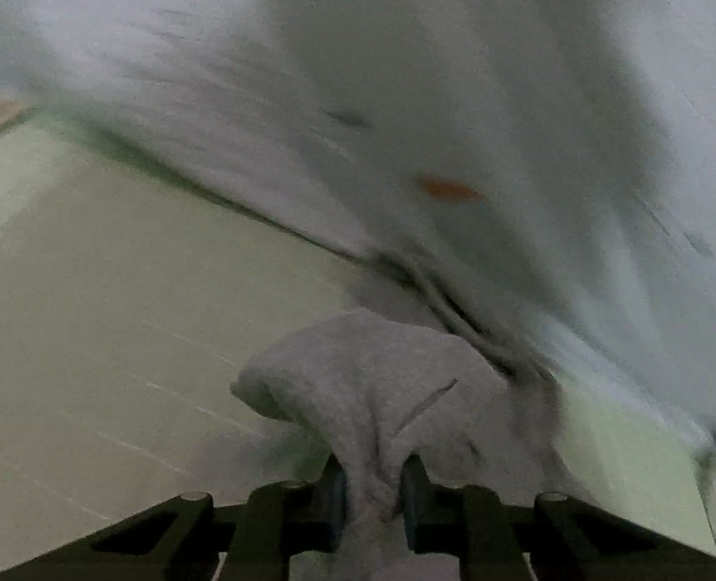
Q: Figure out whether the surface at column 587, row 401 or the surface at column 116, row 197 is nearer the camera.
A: surface at column 116, row 197
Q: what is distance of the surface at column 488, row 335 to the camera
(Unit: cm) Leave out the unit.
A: 45.4
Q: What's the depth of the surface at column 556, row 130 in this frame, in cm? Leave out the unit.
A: 37.2
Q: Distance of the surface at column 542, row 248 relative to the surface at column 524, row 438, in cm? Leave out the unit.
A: 20.4
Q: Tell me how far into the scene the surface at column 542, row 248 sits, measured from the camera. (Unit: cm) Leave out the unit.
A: 45.1
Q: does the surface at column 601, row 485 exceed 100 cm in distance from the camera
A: No.
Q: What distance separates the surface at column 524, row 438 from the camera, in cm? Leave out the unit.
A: 35.3
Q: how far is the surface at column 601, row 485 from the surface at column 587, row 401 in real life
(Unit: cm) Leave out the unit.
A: 13.0
